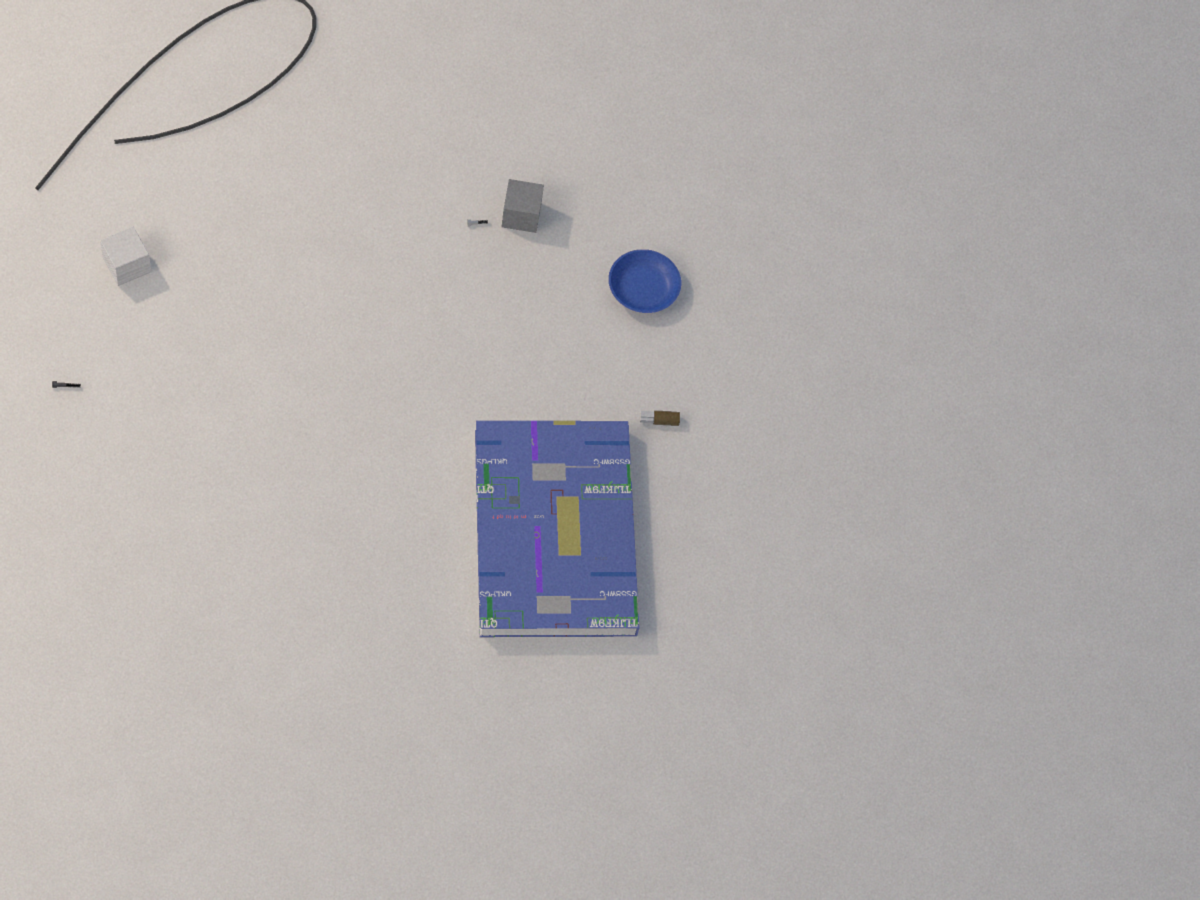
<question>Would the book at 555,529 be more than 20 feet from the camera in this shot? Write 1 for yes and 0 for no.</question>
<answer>0</answer>
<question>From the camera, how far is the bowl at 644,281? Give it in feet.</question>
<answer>9.8</answer>
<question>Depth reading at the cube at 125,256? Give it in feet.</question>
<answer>9.5</answer>
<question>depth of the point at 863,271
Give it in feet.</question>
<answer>9.9</answer>
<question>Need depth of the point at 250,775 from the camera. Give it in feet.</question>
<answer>8.8</answer>
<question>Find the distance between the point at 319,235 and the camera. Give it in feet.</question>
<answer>9.8</answer>
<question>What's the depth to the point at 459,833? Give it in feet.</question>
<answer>8.8</answer>
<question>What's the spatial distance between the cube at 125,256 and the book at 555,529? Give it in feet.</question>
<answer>1.9</answer>
